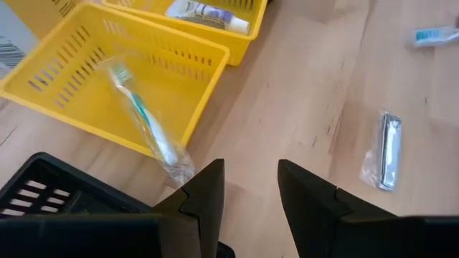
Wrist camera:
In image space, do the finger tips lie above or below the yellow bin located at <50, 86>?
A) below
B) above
A) below
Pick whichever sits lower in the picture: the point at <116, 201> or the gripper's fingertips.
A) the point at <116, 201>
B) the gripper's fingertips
A) the point at <116, 201>
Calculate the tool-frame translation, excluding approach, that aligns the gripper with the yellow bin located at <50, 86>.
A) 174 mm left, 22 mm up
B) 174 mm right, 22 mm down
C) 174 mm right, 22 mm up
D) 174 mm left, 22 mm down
A) 174 mm left, 22 mm up
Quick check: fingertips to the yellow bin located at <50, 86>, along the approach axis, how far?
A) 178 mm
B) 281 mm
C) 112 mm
C) 112 mm
